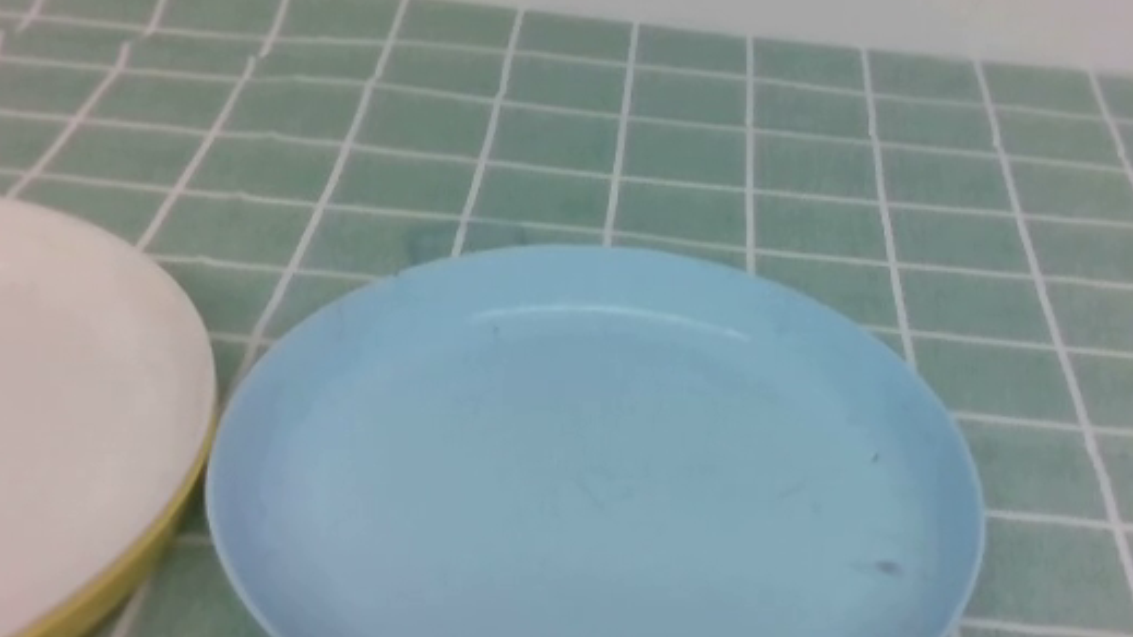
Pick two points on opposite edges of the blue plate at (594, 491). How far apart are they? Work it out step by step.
True size ≈ 19.0 cm
Opposite edges: (206, 509), (985, 509)
Size in pixels = 985 − 206 = 779 px
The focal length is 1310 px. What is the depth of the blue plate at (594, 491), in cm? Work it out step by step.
Distance from the camera = focal length × true size ÷ size in pixels = 1310 × 19.0 ÷ 779 = 32.0 cm
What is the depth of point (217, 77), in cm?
50.8
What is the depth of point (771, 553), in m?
0.334
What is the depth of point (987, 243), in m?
0.470
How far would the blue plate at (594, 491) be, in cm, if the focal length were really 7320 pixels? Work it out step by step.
Distance from the camera = focal length × true size ÷ size in pixels = 7320 × 19.0 ÷ 779 = 178.5 cm
